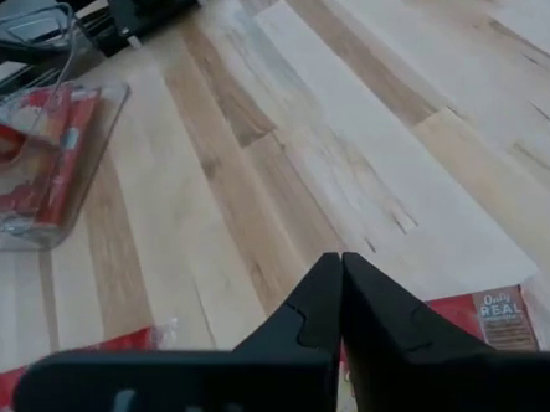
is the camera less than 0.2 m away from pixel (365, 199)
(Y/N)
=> N
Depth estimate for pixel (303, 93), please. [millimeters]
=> 399 mm
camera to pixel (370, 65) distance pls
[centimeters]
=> 38.5 cm
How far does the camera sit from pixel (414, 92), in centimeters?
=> 35.0 cm
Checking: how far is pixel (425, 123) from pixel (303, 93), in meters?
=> 0.127 m
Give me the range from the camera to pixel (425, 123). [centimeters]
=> 33.1 cm
